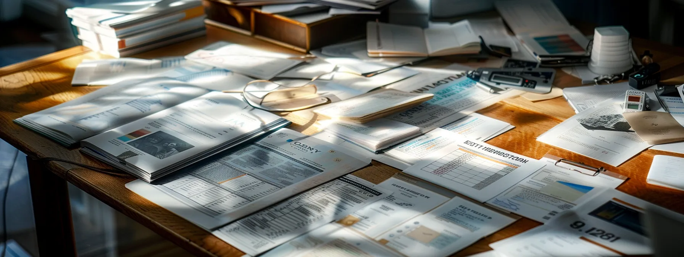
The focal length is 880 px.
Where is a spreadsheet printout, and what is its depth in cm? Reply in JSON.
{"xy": [474, 168], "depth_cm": 129.8}
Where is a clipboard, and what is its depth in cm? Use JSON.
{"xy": [583, 168], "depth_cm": 128.7}
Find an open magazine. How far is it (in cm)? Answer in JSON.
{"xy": [152, 125], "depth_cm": 141.7}
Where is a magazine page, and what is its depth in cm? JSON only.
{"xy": [249, 178], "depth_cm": 128.0}
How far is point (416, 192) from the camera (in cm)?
123.9
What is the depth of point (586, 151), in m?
1.340
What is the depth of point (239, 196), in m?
1.233
